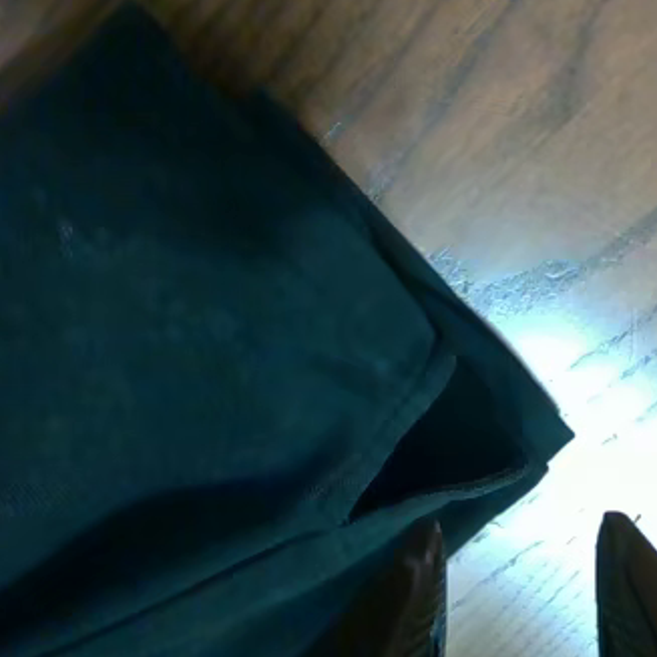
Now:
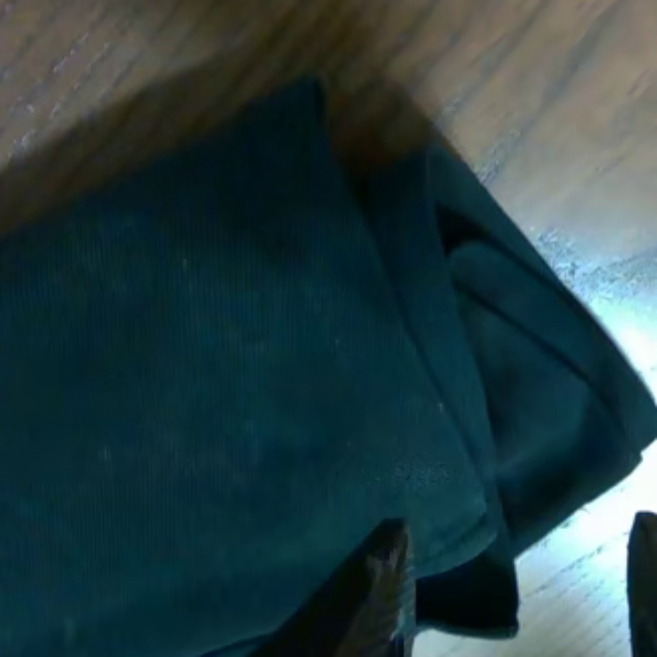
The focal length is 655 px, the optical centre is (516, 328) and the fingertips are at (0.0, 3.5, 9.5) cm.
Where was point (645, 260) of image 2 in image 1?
[537, 275]
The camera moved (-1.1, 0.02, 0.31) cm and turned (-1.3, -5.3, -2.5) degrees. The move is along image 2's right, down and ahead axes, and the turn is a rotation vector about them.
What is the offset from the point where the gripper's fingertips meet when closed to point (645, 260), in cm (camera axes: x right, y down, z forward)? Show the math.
Same point in image 1: (537, 275)
Lens distortion: small
Without the rotation = (537, 275) rotated by (1.3, 5.3, 2.5) degrees = (601, 262)
Parallax in x = 601 − 645 = -44 px
Pixels from centre = 601 − 516 = 85 px
Depth = (focal length × move right − pixels from centre × move ahead) ÷ parallax = (655 × (-1.1) − 85 × 0.31) ÷ (-44) = (-720.5 − 26.35) ÷ (-44) = -746.85 ÷ (-44) = 17.0 cm
Right of the camera = (x − centre x) × depth ÷ focal length = (645 − 516) × 17.0 ÷ 655 = 3.3 cm
Down from the camera = (y − centre y) × depth ÷ focal length = (260 − 328) × 17.0 ÷ 655 = -1.8 cm
Offset = (right, down, depth) − fingertips = (3.3, -1.8, 17.0) − (0.0, 3.5, 9.5) = (3.3, -5.3, 7.5) cm
Between the fingers? no
